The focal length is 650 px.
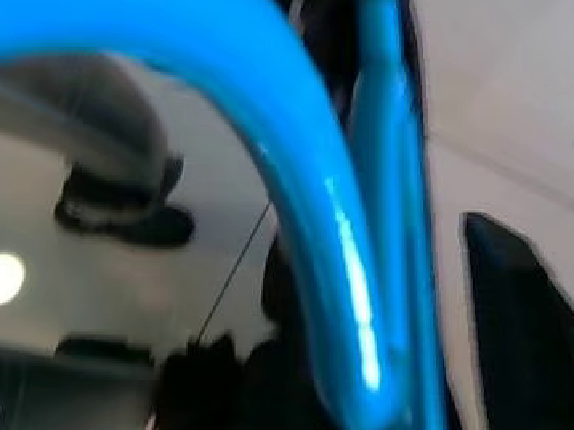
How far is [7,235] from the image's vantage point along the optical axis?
0.910 m

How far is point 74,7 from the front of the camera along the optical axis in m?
0.082

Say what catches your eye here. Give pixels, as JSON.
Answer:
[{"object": "blue hook", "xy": [334, 246]}]

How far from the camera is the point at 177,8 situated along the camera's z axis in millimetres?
84

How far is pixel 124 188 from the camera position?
584 millimetres

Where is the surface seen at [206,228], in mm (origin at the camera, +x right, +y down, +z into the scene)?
(-109, 17, 924)

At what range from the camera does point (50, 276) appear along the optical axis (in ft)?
2.958

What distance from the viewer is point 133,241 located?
35.50 inches

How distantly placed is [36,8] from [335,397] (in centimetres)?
5.7

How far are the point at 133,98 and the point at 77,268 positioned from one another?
461 millimetres

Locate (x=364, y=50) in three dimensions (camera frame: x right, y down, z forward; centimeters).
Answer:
(1.1, -2.2, 8.7)

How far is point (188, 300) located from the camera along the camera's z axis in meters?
0.903

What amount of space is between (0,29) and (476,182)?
929 mm

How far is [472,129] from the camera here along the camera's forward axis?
97.2 cm
